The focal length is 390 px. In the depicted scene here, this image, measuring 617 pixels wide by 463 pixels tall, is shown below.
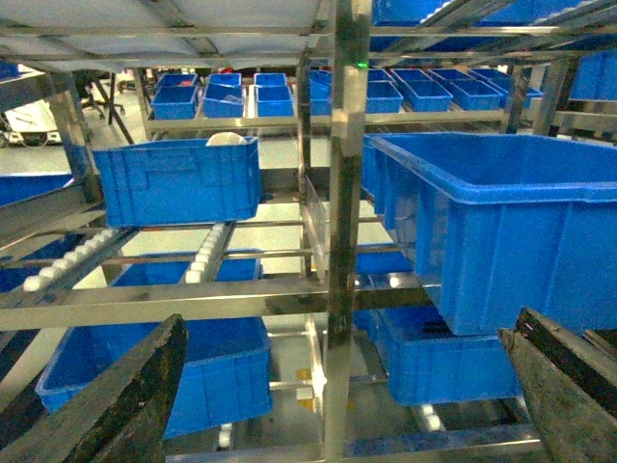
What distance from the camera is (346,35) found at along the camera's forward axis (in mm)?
393

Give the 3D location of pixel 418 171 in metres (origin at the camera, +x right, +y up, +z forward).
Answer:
(0.125, 0.086, 0.481)

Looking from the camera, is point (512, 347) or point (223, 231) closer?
point (512, 347)

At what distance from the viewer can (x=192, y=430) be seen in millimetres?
789

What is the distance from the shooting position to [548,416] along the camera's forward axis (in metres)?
0.09

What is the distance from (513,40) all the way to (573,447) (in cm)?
94.3

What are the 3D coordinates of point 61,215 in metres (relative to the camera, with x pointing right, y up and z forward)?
(-0.647, 0.063, 0.982)

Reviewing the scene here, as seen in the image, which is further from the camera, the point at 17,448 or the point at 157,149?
the point at 157,149

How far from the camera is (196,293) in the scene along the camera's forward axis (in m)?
0.55

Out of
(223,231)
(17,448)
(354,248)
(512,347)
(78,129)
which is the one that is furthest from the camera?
(78,129)

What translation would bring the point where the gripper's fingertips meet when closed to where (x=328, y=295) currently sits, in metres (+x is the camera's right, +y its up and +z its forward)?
(0.006, -0.054, 0.442)

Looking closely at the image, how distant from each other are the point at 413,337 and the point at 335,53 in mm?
620

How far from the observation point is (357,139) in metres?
0.43

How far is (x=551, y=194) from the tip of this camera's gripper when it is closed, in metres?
0.34

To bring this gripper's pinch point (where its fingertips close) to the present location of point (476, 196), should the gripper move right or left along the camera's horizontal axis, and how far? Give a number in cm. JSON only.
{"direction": "right", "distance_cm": 13.8}

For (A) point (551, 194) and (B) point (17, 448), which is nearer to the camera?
(B) point (17, 448)

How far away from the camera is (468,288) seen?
41.0 cm

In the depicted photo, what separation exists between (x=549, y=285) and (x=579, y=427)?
385 mm

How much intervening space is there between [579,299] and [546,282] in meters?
0.05

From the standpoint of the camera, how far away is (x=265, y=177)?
1144mm

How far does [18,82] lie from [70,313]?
0.67 meters

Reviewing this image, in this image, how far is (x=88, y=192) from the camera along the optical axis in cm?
107.7

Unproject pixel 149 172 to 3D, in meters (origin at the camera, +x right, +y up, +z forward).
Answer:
(-0.333, 0.137, 0.776)

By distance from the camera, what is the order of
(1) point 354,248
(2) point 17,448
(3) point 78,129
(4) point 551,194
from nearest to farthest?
(2) point 17,448
(4) point 551,194
(1) point 354,248
(3) point 78,129

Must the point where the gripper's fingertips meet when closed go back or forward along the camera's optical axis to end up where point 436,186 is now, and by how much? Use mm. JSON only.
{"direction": "forward", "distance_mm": 317}

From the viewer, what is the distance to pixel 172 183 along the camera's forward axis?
789mm

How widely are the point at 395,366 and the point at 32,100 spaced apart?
41.00 inches
